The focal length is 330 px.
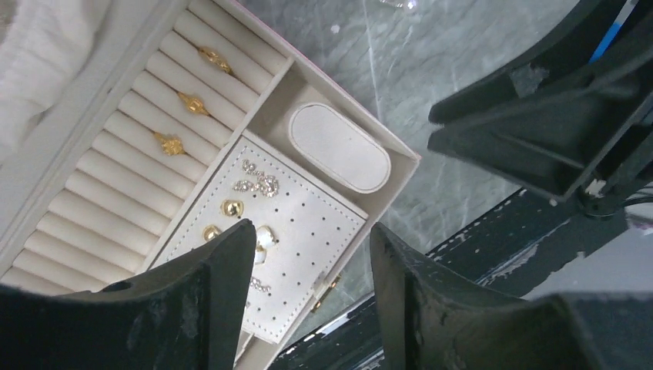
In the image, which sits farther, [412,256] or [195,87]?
[195,87]

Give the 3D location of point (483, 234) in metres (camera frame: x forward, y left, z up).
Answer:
(0.341, -0.163, -0.049)

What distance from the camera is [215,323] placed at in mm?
89

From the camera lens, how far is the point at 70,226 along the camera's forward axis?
0.620 ft

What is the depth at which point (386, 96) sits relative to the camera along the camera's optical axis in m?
0.287

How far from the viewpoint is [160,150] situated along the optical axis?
0.631ft

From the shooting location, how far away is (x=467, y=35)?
29.2 cm

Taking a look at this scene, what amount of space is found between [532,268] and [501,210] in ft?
0.272

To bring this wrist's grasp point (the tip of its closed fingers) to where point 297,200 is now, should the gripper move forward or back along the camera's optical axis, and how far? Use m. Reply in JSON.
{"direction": "forward", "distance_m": 0.060}

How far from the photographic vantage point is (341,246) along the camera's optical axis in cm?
22.0

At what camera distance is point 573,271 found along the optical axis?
0.378 m

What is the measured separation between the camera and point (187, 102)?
0.187m

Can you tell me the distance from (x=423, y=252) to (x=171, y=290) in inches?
11.55

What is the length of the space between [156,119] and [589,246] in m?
0.451

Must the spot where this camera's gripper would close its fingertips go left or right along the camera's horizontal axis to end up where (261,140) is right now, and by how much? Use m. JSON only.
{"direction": "left", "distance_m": 0.031}

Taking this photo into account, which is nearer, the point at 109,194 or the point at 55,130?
the point at 55,130

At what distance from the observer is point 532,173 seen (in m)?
0.194

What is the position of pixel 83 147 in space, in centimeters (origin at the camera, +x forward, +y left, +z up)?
(18.1, 13.3, 2.2)

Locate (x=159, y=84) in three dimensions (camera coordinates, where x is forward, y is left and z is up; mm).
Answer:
(186, 94, 58)

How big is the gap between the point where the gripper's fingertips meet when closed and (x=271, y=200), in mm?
64

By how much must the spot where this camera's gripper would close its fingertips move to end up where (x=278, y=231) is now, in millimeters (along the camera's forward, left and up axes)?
(61, 24, -11)

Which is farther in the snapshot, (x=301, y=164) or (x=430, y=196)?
(x=430, y=196)

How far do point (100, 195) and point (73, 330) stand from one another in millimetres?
175

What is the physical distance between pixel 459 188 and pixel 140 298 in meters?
0.311

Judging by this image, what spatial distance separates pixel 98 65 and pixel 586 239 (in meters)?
0.473

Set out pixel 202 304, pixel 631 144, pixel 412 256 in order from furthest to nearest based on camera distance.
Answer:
pixel 631 144
pixel 412 256
pixel 202 304

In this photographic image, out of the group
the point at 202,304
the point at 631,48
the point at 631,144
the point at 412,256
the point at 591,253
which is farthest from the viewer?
the point at 591,253
